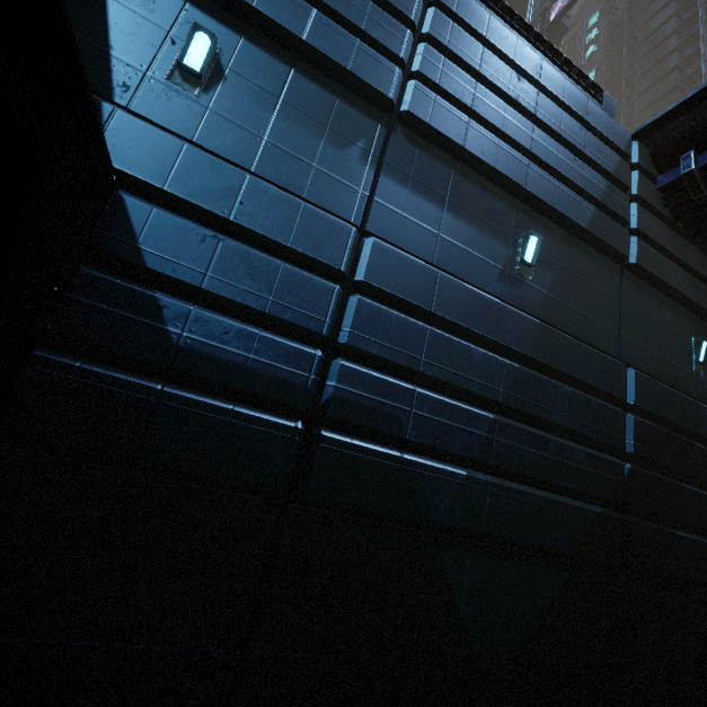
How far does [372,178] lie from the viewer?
5.61 m

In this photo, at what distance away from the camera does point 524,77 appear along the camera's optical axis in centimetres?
753

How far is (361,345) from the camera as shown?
188 inches

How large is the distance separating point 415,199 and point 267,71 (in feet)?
9.19

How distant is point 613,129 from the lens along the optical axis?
853cm

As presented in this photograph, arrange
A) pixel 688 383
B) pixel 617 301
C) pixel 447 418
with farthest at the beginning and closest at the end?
pixel 688 383, pixel 617 301, pixel 447 418

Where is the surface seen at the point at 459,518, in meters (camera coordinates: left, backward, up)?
(-1.44, -4.93, -2.25)

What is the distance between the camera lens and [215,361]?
13.1ft

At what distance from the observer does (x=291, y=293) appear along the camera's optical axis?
4.50 metres

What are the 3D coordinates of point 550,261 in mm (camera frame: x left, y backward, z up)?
(-3837, -7053, 1797)

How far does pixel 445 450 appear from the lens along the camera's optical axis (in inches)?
198

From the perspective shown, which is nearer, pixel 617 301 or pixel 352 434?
pixel 352 434

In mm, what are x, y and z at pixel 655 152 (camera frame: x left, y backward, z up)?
(-7359, -8849, 4888)

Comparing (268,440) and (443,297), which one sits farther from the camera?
(443,297)

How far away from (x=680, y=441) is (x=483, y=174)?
6.71m

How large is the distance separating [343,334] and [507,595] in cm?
453

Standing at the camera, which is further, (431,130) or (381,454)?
(431,130)

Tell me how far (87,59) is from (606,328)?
367 inches

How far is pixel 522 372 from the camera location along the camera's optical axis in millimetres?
5909

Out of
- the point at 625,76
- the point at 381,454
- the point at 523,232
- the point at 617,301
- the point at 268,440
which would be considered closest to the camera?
the point at 268,440

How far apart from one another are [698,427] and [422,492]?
7161mm

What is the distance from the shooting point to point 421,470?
15.8 feet

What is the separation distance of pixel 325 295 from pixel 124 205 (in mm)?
2408
